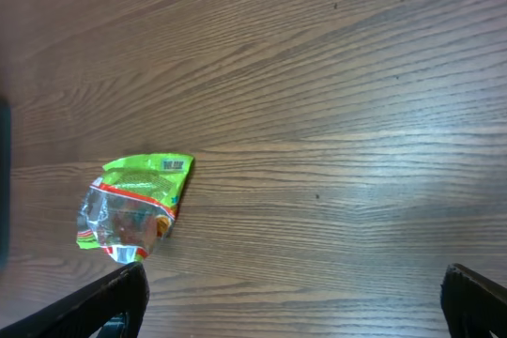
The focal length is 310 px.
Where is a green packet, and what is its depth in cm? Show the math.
Pixel: (128, 212)
Opposite edges: (112, 256), (149, 154)
Size in the image = √((149 − 112)² + (256 − 154)²) = 109 px
Real size ≈ 13.4 cm
Distance = focal length × real size / size in the image = 310 × 13.4 / 109 = 38.1 cm
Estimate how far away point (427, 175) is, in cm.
28.3
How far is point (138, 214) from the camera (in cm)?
37.6
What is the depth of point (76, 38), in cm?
49.7
